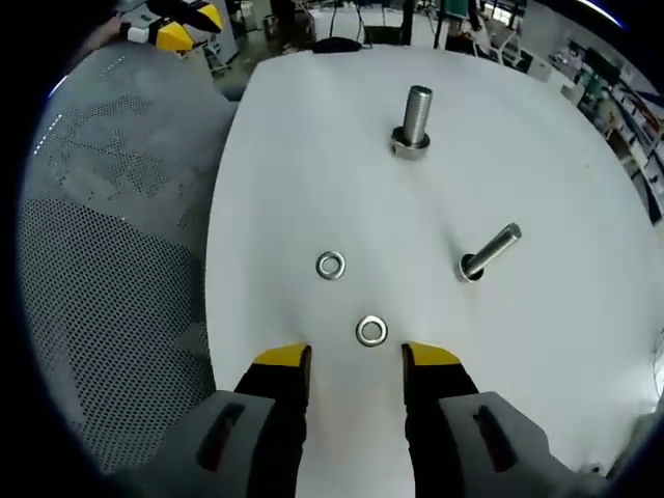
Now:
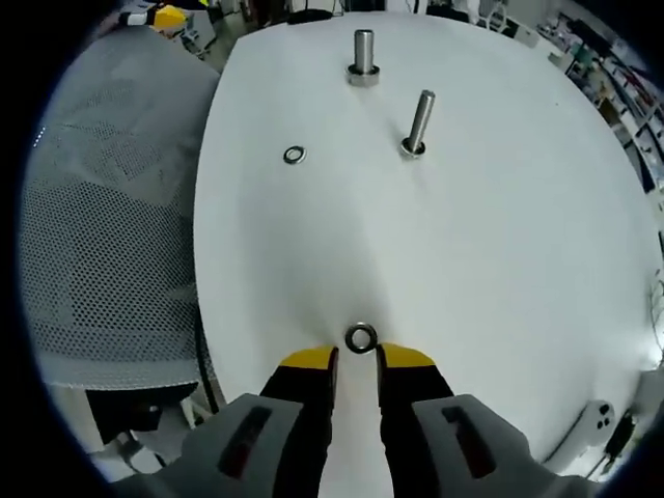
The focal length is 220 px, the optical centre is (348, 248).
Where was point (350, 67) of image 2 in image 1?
[395, 132]
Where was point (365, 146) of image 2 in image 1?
[416, 262]
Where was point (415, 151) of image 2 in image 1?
[473, 276]
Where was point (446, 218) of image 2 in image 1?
[490, 351]
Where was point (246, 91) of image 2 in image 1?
[264, 143]
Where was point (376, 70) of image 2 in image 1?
[426, 140]
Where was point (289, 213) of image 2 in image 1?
[326, 347]
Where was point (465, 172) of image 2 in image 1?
[514, 292]
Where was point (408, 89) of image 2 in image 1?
[459, 168]
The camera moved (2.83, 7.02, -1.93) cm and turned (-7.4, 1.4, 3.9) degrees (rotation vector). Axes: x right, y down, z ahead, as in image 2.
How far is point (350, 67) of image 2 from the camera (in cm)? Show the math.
Match in image 1: (395, 132)
Lens distortion: too large to triangulate
Depth by eye: about 18.0 cm
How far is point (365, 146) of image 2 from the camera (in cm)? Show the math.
Match in image 1: (416, 262)
Lens distortion: too large to triangulate
Depth by eye: about 16.5 cm
